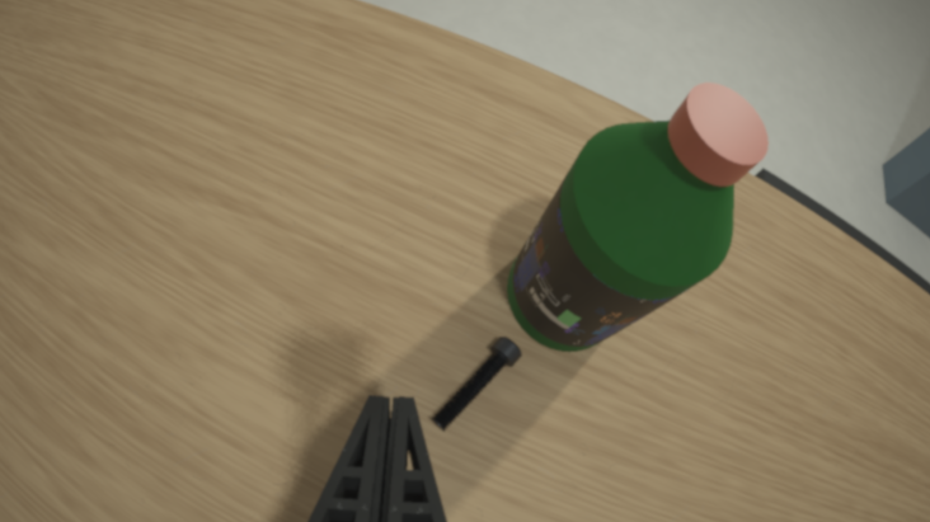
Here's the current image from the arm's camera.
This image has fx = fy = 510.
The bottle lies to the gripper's right.
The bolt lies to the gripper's right.
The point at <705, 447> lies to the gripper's right.
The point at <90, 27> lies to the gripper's left.
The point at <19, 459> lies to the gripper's left.
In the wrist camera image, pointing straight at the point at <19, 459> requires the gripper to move down.
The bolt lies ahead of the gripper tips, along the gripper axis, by 8.1 cm.
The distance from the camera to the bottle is 15.8 cm.
